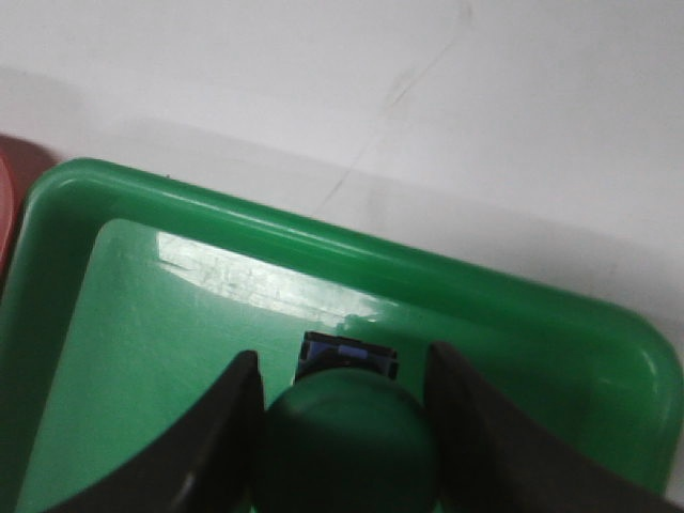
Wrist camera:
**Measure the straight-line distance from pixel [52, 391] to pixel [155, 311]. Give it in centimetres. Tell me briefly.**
~5.8 cm

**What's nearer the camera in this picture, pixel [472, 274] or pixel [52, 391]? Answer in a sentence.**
That's pixel [472, 274].

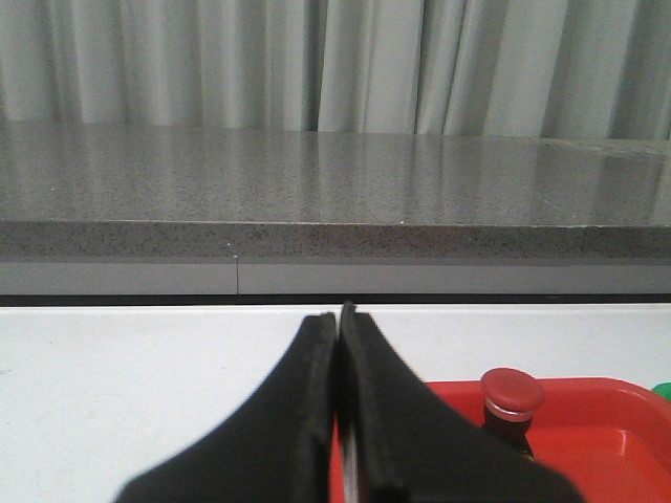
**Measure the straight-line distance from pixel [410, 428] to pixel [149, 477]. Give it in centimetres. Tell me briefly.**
~3.4 cm

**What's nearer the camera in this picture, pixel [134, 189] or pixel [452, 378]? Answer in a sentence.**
That's pixel [452, 378].

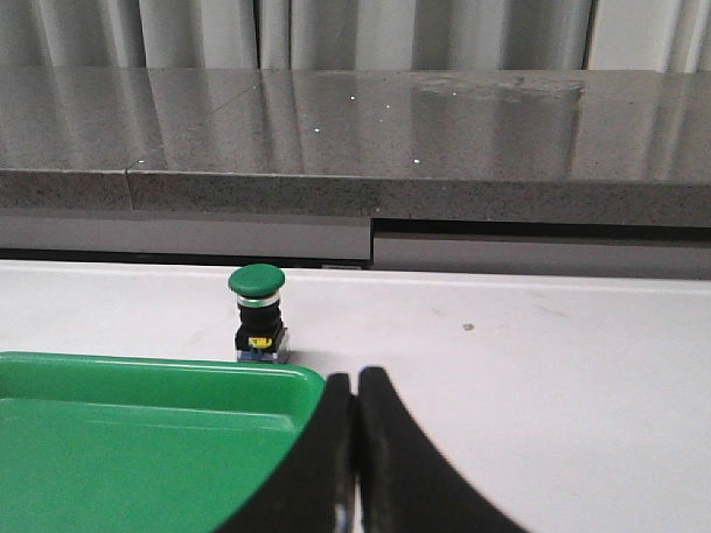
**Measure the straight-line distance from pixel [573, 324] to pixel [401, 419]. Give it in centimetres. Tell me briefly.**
~42.1 cm

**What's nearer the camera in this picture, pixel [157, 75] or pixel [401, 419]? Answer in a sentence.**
That's pixel [401, 419].

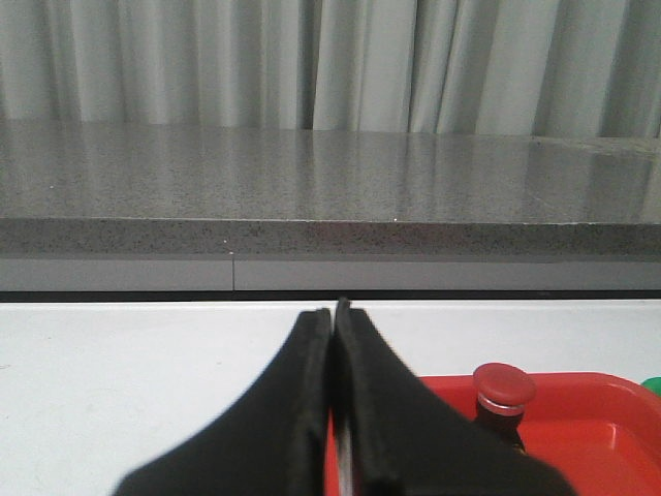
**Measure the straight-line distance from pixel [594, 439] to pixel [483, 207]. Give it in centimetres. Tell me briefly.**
~29.1 cm

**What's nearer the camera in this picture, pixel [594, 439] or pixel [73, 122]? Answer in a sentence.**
That's pixel [594, 439].

